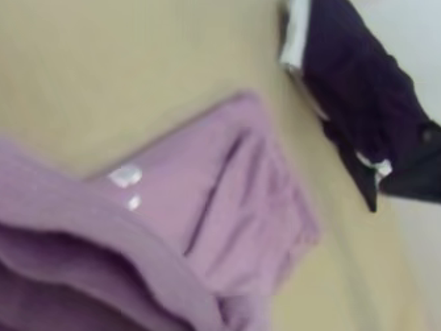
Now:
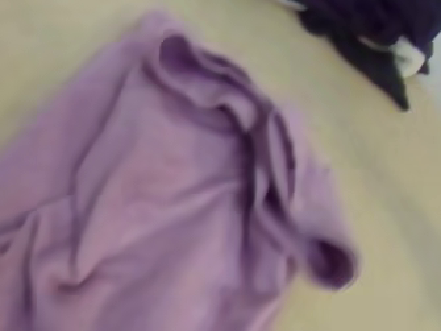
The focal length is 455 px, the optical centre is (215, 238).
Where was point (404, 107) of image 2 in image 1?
[373, 209]
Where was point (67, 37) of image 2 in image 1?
[200, 88]
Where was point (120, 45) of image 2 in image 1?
[226, 106]
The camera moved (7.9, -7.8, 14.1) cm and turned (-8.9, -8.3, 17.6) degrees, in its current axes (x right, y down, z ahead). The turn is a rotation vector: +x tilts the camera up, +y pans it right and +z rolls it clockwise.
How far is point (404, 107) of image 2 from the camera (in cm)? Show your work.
Same point in image 1: (373, 209)
Lens distortion: too large to triangulate
Estimated depth ≈ 45.8 cm
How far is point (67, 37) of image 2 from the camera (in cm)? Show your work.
Same point in image 1: (200, 88)
Lens distortion: too large to triangulate
Estimated depth ≈ 24.1 cm
